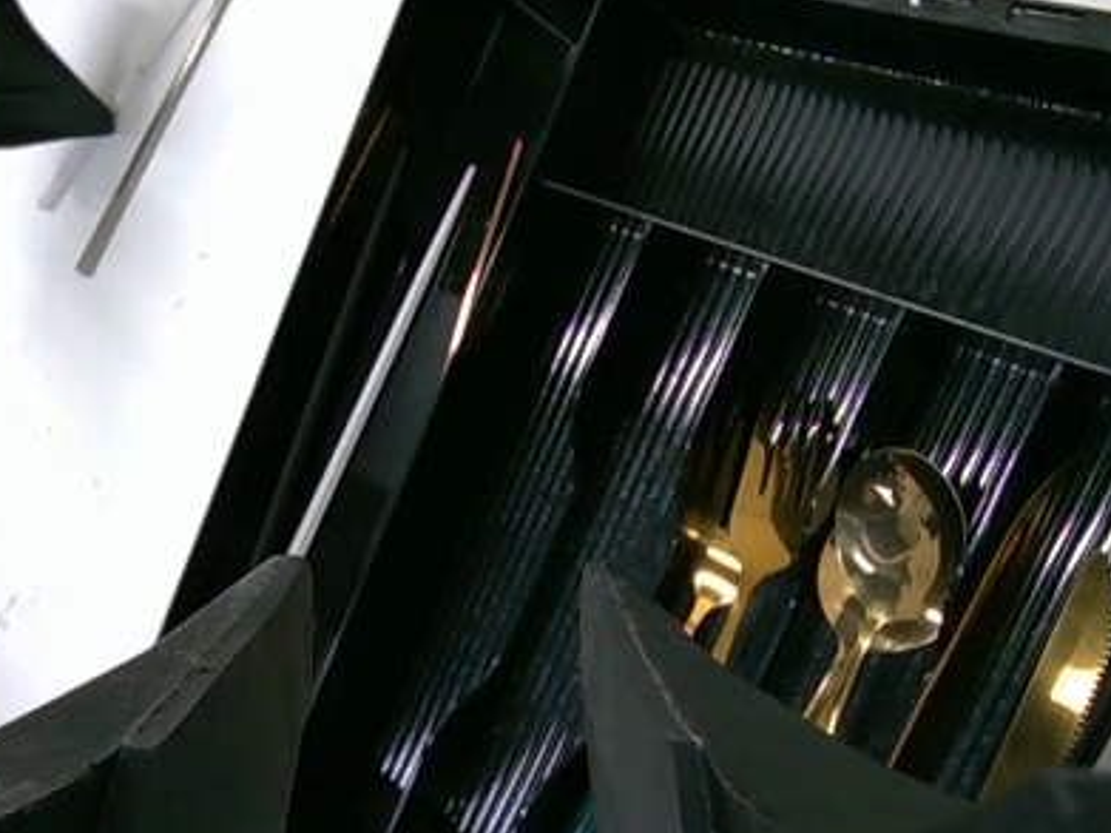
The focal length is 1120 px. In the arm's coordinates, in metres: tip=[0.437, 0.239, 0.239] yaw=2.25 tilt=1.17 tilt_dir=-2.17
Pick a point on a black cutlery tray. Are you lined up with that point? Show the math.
Black cutlery tray: at (1038, 243)
Going straight down, the gripper lands at: (869, 631)
Gap right in the picture ≈ 0.050 m
Gap up in the picture ≈ 0.107 m
Picture right, in the arm's axes = (cos(yaw), sin(yaw)) = (cos(2.25), sin(2.25)) = (-0.628, 0.778)
Picture up, in the arm's axes = (-sin(yaw), cos(yaw)) = (-0.778, -0.628)
Move = gap right * picture right + gap up * picture up = 0.050 * (-0.628, 0.778) + 0.107 * (-0.778, -0.628) = (-0.115, -0.028) m
Target = tip + move = (0.437, 0.239) + (-0.115, -0.028) = (0.322, 0.211) m
Length of the move = sqrt((-0.115)^2 + (-0.028)^2) = 0.118 m
Lined up (within 0.02 m)? 0.118 >= 0.02, so no
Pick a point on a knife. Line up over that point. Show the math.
Knife: at (1044, 734)
Going straight down, the gripper lands at: (869, 631)
Gap right in the picture ≈ 0.040 m
Gap up in the picture ≈ -0.026 m
Picture right, in the arm's axes = (cos(yaw), sin(yaw)) = (cos(2.25), sin(2.25)) = (-0.628, 0.778)
Picture up, in the arm's axes = (-sin(yaw), cos(yaw)) = (-0.778, -0.628)
Move = gap right * picture right + gap up * picture up = 0.040 * (-0.628, 0.778) + (-0.026) * (-0.778, -0.628) = (-0.005, 0.047) m
Target = tip + move = (0.437, 0.239) + (-0.005, 0.047) = (0.432, 0.286) m
Length of the move = sqrt((-0.005)^2 + 0.047^2) = 0.047 m
Lined up already (within 0.02 m)? 0.047 >= 0.02, so no
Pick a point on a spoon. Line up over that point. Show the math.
Spoon: at (893, 550)
Going straight down, the gripper lands at: (869, 631)
Gap right in the picture ≈ 0.013 m
Gap up in the picture ≈ 0.021 m
Picture right, in the arm's axes = (cos(yaw), sin(yaw)) = (cos(2.25), sin(2.25)) = (-0.628, 0.778)
Picture up, in the arm's axes = (-sin(yaw), cos(yaw)) = (-0.778, -0.628)
Move = gap right * picture right + gap up * picture up = 0.013 * (-0.628, 0.778) + 0.021 * (-0.778, -0.628) = (-0.025, -0.003) m
Target = tip + move = (0.437, 0.239) + (-0.025, -0.003) = (0.412, 0.236) m
Length of the move = sqrt((-0.025)^2 + (-0.003)^2) = 0.025 m
Lined up already (within 0.02 m)? 0.025 >= 0.02, so no
